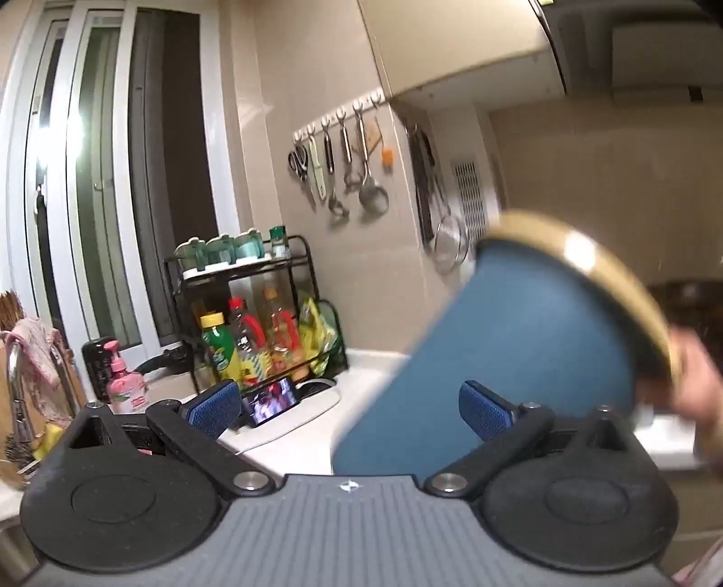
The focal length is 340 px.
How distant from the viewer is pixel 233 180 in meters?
1.107

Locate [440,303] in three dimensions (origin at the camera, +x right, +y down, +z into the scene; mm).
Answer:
(251, 7, 944)

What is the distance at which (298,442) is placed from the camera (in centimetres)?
68.7

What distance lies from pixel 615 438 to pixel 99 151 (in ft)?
4.647

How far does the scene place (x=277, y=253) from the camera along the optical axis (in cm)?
101.4

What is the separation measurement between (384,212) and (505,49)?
1.777ft

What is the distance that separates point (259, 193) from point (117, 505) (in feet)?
3.942

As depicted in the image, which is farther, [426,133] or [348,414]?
[426,133]

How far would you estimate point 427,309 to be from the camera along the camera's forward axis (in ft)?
2.910

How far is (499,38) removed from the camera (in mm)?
525

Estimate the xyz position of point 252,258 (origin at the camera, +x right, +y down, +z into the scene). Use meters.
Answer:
(-0.284, -0.122, 0.923)

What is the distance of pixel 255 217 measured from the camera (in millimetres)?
1123

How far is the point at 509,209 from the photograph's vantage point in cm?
100.9

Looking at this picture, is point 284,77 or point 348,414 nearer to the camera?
point 348,414

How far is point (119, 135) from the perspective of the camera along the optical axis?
0.913 m

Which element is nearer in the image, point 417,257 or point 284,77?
point 417,257

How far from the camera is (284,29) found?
0.972m

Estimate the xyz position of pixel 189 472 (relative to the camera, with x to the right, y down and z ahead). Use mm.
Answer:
(-34, 35, 57)

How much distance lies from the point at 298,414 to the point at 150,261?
71.7 cm

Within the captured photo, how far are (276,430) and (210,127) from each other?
1.079 m

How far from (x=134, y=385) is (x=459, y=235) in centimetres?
100.6
